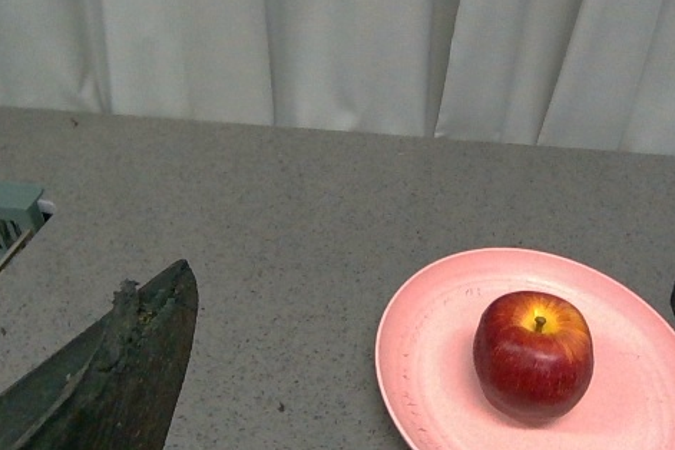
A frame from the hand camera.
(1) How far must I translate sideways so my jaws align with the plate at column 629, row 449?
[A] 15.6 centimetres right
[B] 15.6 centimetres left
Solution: [A]
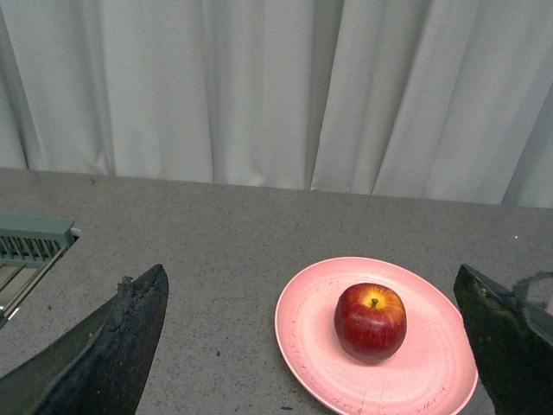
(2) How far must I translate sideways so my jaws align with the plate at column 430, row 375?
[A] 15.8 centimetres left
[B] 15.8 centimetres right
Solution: [B]
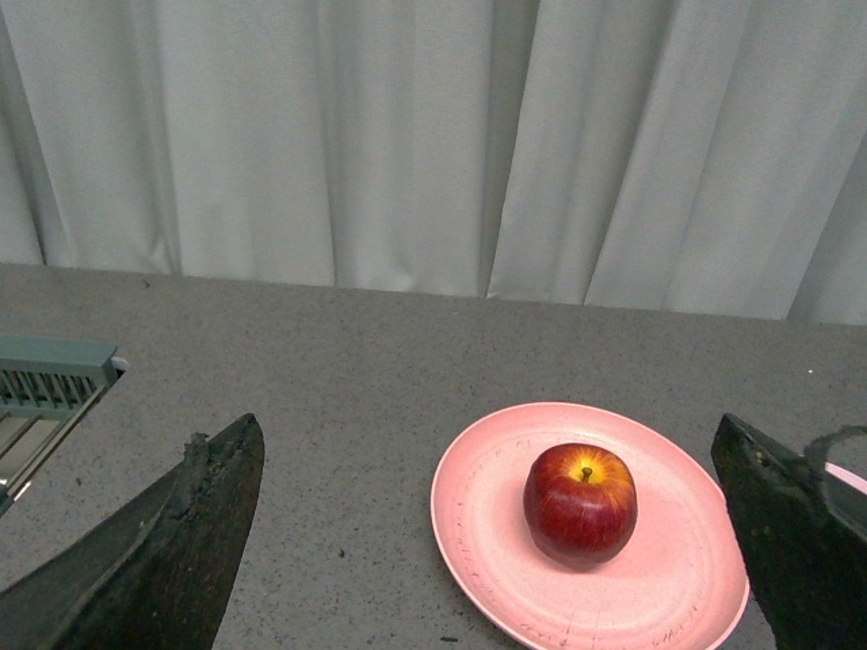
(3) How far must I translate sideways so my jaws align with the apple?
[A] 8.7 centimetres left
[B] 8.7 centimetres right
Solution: [B]
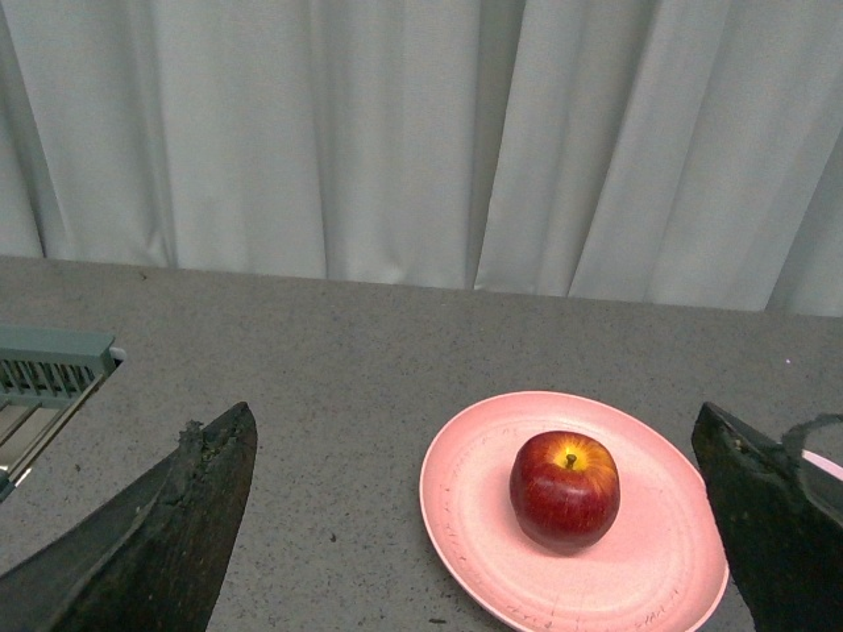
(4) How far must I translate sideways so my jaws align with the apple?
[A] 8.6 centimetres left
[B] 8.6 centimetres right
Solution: [B]
